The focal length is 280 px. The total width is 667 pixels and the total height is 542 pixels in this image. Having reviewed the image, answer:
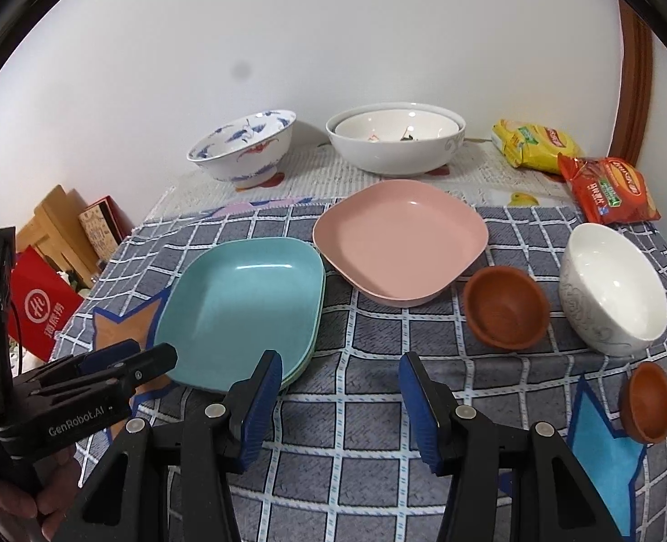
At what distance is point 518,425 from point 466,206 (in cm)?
19.9

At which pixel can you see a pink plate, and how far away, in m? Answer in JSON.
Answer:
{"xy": [399, 244], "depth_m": 0.258}

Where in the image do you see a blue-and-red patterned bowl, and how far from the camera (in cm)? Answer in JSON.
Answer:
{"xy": [245, 149], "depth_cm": 32.5}

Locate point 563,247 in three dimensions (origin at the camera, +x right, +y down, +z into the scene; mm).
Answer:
(250, -30, 228)

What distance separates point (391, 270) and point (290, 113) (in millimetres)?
325

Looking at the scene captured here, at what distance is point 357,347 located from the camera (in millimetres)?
192

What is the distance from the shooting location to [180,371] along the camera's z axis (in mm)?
188

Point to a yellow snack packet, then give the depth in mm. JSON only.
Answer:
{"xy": [533, 147], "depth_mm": 306}

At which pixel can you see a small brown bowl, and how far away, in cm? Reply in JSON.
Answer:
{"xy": [505, 307], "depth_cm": 18.8}

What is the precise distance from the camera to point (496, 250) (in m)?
0.240

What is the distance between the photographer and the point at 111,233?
0.597m

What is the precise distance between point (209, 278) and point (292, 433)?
0.168 m

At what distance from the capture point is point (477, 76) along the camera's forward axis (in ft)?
1.147

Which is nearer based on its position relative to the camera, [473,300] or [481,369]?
[481,369]

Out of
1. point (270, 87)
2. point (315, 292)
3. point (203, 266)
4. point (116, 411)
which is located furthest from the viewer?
point (270, 87)

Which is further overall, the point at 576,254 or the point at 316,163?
the point at 316,163

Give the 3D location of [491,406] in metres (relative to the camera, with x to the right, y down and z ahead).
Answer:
(0.106, 0.090, 0.150)

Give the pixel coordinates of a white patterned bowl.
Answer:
(612, 291)

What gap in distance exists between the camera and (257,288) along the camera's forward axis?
0.812 ft

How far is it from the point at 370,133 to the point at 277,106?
178 mm

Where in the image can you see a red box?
(40, 312)

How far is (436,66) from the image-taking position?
354 millimetres

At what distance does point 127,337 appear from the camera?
225 millimetres
